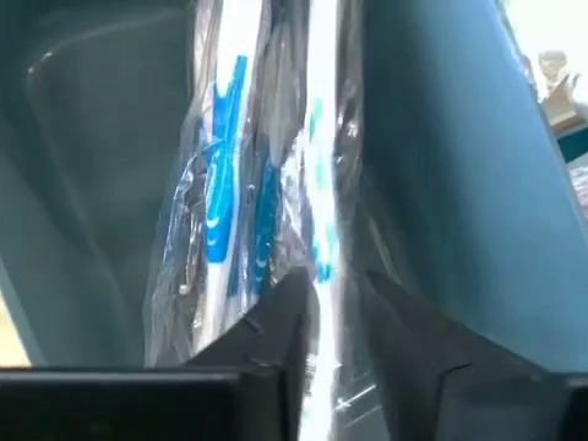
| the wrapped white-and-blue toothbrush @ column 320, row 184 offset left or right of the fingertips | left 0.005 meters |
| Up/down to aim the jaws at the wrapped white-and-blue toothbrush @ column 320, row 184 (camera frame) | up |
